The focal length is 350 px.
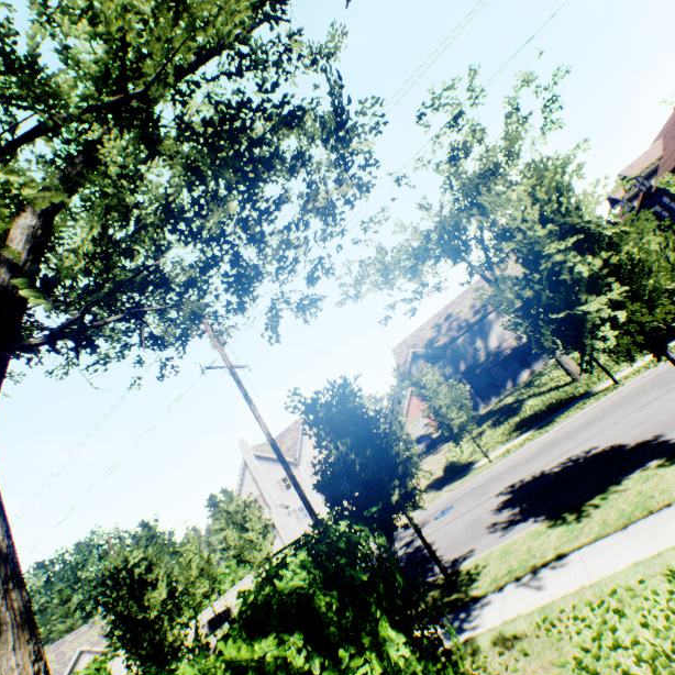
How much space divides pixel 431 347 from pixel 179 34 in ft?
119

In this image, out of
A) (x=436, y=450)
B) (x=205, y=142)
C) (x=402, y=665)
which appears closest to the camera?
(x=205, y=142)

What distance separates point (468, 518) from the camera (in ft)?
43.3

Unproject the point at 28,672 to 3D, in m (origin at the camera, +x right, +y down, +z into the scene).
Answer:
(-1.92, 2.08, 2.22)

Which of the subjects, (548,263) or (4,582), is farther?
(548,263)

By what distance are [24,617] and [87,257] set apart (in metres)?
2.60

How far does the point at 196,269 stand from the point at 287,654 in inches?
302

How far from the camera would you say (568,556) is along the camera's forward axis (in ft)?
22.9

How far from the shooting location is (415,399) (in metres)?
55.8

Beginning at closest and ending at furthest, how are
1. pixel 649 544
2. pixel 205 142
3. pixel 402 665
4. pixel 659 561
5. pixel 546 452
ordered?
pixel 205 142, pixel 402 665, pixel 659 561, pixel 649 544, pixel 546 452

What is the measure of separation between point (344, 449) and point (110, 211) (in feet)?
25.8

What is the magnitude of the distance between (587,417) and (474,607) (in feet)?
36.8

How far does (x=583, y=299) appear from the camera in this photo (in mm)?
7013

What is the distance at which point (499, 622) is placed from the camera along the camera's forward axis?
6545 millimetres

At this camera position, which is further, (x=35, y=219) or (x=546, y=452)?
(x=546, y=452)

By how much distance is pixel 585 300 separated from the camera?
7.06m

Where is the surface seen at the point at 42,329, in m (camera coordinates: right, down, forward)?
(-5.72, -0.16, 6.88)

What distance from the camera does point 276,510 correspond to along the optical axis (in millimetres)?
39331

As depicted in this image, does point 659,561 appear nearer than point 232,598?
Yes

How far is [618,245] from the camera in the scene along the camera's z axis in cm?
680

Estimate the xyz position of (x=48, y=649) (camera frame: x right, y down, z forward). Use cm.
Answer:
(-3790, 4097, 4695)

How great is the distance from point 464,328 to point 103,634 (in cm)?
6343

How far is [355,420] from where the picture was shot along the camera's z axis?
31.2 ft
